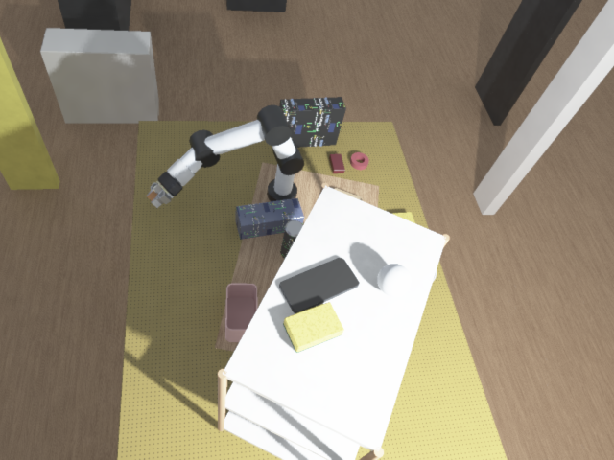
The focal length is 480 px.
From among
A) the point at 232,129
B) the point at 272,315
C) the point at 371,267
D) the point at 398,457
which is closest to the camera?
the point at 272,315

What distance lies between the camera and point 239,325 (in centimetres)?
125.8

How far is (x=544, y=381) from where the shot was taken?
230.0cm

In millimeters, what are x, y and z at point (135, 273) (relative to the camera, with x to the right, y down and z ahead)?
(-465, 118, 1298)

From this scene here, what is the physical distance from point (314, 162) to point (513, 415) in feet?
4.896

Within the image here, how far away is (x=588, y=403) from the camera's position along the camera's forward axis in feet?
7.457

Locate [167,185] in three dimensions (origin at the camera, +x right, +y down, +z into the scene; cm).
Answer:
(-38.2, -12.2, 130.8)

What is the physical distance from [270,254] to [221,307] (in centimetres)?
21.5

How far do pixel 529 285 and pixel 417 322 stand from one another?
6.445 ft

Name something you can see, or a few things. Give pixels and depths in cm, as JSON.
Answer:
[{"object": "bin", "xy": [239, 310], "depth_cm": 128.2}, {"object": "box", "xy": [314, 120], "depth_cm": 156.2}, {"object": "can", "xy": [290, 237], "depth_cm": 129.5}, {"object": "block", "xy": [337, 163], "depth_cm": 161.2}]

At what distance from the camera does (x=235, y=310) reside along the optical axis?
1279mm

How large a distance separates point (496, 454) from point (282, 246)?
2.440 feet

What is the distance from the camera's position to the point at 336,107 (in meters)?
1.546

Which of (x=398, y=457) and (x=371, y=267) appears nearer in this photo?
(x=371, y=267)

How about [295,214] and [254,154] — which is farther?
[254,154]

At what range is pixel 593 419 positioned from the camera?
223.5 centimetres

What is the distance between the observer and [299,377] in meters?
0.804

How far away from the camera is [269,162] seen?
1596mm
